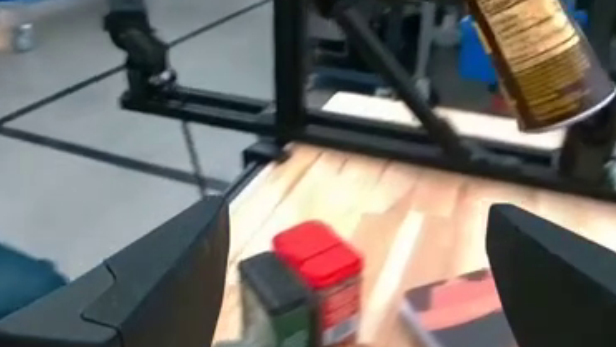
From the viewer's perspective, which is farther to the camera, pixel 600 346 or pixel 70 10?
pixel 70 10

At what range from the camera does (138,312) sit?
2.54 inches

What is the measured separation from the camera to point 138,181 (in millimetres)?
1965

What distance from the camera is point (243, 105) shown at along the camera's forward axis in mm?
768

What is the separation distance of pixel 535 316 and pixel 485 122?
0.70 m

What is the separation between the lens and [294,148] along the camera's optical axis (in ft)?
2.29

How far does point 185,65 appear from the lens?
288.8 centimetres

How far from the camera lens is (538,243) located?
8.7 centimetres

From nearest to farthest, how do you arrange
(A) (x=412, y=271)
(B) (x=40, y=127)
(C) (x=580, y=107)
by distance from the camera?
(C) (x=580, y=107), (A) (x=412, y=271), (B) (x=40, y=127)

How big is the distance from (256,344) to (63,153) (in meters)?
2.00

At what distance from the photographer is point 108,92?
2659mm

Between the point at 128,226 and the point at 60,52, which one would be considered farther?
the point at 60,52

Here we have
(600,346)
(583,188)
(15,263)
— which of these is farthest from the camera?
(15,263)

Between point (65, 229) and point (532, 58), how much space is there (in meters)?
1.74

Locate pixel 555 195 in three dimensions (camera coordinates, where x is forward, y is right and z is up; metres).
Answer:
(0.602, 0.277, -0.023)

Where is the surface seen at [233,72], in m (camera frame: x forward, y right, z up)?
(2.813, -0.396, 0.539)

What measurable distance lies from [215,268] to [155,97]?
0.72 m

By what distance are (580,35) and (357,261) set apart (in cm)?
21.3

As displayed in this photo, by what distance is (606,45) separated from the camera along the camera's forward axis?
0.53m

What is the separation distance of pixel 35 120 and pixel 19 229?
848 millimetres

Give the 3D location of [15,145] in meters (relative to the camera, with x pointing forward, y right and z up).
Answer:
(2.194, -1.199, 0.118)

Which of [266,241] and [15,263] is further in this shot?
[15,263]

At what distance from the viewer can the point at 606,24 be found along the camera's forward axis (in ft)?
1.72
